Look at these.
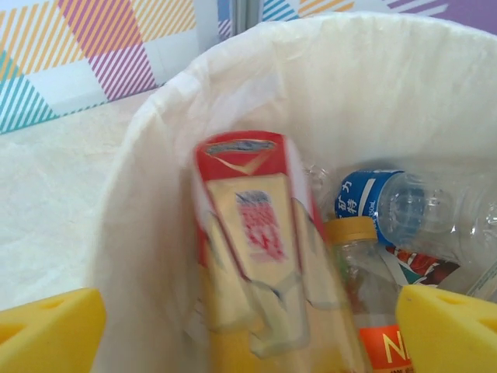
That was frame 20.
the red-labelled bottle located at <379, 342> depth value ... 7.4 in
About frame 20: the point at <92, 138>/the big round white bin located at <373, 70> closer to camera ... the big round white bin located at <373, 70>
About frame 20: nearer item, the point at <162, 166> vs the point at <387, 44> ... the point at <162, 166>
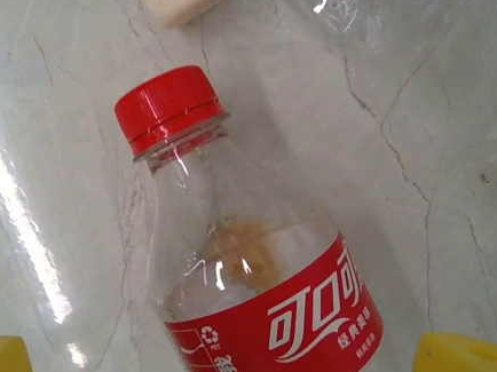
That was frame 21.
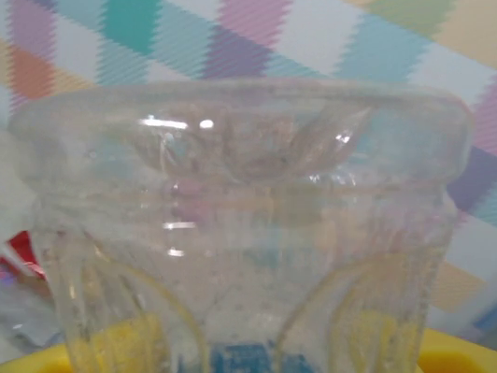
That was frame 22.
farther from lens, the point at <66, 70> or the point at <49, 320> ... the point at <66, 70>
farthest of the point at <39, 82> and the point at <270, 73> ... the point at <39, 82>
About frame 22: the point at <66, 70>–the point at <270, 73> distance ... 14.2 in
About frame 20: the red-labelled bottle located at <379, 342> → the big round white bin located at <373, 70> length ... 6.5 in
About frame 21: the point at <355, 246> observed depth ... 6.8 in
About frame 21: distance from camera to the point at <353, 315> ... 4.7 in
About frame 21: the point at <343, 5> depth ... 6.6 in
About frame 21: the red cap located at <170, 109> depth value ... 4.8 in
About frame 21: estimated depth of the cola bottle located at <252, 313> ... 4.4 in
